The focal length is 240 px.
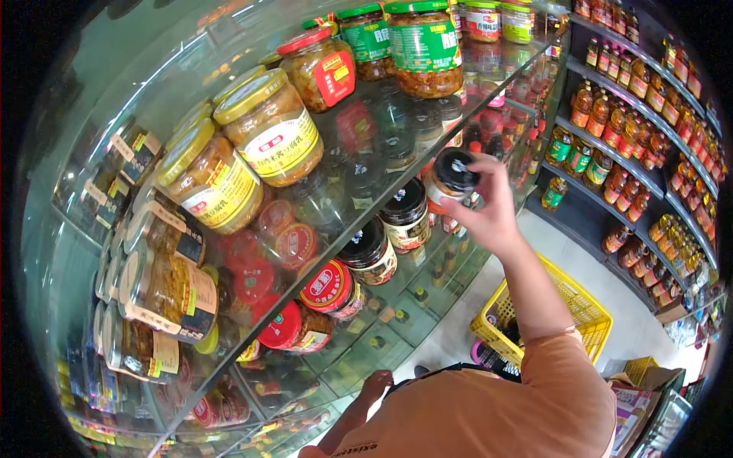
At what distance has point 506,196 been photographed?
0.852 feet

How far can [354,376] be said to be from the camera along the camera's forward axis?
0.867 meters

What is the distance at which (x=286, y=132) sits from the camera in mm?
155

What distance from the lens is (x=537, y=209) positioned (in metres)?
1.626

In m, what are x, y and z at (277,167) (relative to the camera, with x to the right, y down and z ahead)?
(-0.079, -0.053, 0.173)

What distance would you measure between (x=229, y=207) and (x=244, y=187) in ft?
0.067

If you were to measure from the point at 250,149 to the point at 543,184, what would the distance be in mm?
1924

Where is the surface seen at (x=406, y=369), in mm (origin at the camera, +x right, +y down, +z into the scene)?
(216, 941, 1421)

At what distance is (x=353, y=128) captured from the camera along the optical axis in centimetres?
28.1

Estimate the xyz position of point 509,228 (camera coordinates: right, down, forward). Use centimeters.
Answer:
(17.6, -0.7, 27.2)

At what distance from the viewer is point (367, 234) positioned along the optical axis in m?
0.265

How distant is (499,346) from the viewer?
2.624 ft

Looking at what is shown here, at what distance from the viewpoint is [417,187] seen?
0.925 feet

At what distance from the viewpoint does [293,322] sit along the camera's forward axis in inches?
9.38

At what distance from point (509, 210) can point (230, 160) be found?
30.9cm
